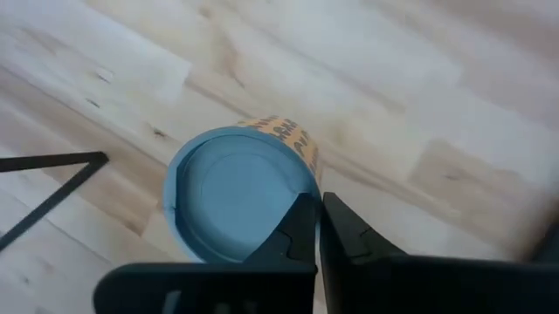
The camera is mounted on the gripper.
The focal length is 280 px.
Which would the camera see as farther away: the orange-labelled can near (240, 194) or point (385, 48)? Point (385, 48)
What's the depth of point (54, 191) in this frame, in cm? 30.3 cm
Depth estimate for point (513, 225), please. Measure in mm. 213 mm
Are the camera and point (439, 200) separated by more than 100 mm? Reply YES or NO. YES
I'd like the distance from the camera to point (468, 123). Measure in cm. 21.7 cm
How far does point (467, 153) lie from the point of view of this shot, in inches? 8.6 in
